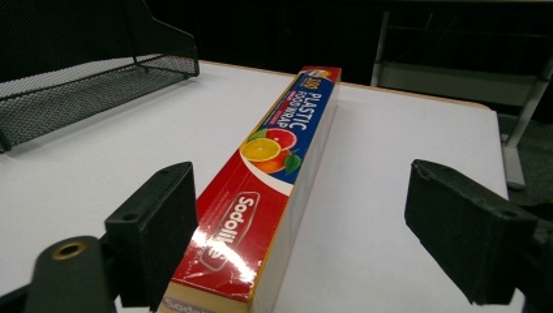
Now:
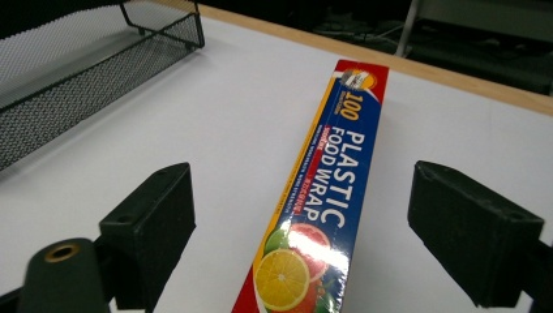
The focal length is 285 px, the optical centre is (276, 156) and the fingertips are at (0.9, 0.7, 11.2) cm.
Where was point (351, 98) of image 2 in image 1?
[312, 80]
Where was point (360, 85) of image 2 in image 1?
[319, 75]
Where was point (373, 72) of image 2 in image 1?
[328, 70]
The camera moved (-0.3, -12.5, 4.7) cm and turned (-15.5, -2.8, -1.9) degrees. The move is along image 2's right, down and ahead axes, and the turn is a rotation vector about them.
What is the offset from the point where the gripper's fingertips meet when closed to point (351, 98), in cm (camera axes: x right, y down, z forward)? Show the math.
In image 1: (312, 80)
Lens distortion: small
With the camera's turn undone = (312, 80) rotated by (15.5, 2.8, 1.9) degrees = (336, -11)
Disparity in y = -11 - 98 = -109 px
Pixels from centre = -11 - 156 = -167 px
Depth = (focal length × move down - pixels from centre × move ahead) / disparity = (285 × (-12.5) - (-167) × 4.7) / (-109) = (-3562.5 - (-784.9)) / (-109) = -2777.6 / (-109) = 25.5 cm
Right of the camera = (x - centre x) × depth / focal length = (351 - 276) × 25.5 / 285 = 6.7 cm
Down from the camera = (y - centre y) × depth / focal length = (98 - 156) × 25.5 / 285 = -5.2 cm
From the fingertips = (right, down, depth) - fingertips = (6.7, -5.2, 25.5) - (0.9, 0.7, 11.2) = (5.8, -5.9, 14.3) cm
Would closing now pinch that exact spot? no
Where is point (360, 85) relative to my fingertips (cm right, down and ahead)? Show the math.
In image 1: (319, 75)
Lens distortion: small
With the camera's turn undone = (319, 75) rotated by (15.5, 2.8, 1.9) degrees = (344, -17)
Disparity in y = -17 - 85 = -102 px
Pixels from centre = -17 - 156 = -173 px
Depth = (focal length × move down - pixels from centre × move ahead) / disparity = (285 × (-12.5) - (-173) × 4.7) / (-102) = (-3562.5 - (-813.1)) / (-102) = -2749.4 / (-102) = 27.0 cm
Right of the camera ≈ 8.1 cm
Down from the camera ≈ -6.8 cm
From the fingertips = (right, down, depth) - fingertips = (8.1, -6.8, 27.0) - (0.9, 0.7, 11.2) = (7.2, -7.5, 15.8) cm
Would closing now pinch that exact spot? no
